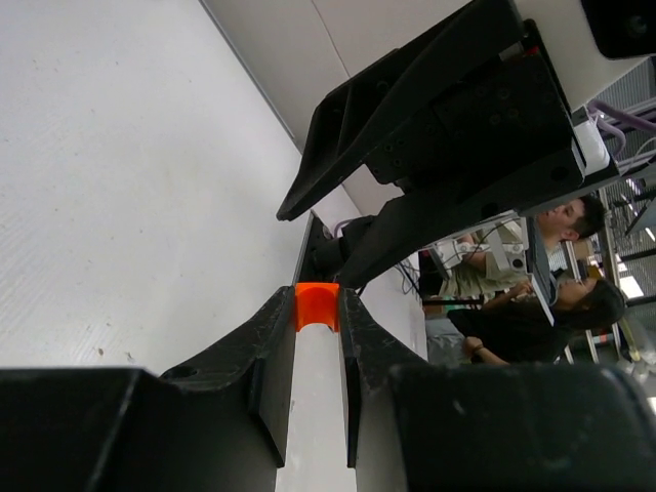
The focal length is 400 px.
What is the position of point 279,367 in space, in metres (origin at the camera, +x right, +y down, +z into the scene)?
(-0.010, 0.022, 0.077)

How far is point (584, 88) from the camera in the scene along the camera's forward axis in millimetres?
172

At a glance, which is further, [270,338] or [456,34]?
[456,34]

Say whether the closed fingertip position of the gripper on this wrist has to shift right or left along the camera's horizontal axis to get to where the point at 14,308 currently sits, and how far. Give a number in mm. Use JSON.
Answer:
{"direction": "left", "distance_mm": 224}

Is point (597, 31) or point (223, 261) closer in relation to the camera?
point (597, 31)

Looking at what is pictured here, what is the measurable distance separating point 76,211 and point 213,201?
0.633 ft

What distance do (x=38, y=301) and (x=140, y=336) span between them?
9.2cm

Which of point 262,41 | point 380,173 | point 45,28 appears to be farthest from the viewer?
point 262,41

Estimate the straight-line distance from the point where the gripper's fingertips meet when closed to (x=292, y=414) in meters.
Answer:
0.061

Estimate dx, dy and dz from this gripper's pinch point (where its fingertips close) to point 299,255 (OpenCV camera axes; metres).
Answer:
(-0.048, -0.009, 0.540)

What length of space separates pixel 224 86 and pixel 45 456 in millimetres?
695

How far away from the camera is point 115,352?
0.345 m

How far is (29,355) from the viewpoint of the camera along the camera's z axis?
0.942 feet

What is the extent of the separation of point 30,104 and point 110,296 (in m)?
0.182

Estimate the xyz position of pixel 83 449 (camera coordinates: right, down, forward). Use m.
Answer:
(-0.019, 0.015, 0.030)

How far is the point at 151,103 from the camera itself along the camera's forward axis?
0.482 m

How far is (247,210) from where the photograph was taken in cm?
59.5

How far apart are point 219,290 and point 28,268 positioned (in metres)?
0.209

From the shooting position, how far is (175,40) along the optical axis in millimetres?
565

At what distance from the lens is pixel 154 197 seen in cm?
44.0

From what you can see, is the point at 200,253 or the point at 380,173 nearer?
the point at 380,173

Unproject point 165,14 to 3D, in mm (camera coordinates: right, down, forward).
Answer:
(-234, -335, 562)

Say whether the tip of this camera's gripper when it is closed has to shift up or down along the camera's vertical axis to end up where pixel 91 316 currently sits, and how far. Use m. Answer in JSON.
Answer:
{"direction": "down", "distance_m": 0.038}

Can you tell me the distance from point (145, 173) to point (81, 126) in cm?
7.5

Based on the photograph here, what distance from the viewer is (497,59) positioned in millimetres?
171

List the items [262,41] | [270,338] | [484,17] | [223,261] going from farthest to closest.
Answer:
[262,41]
[223,261]
[484,17]
[270,338]

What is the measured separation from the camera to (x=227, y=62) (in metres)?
0.679
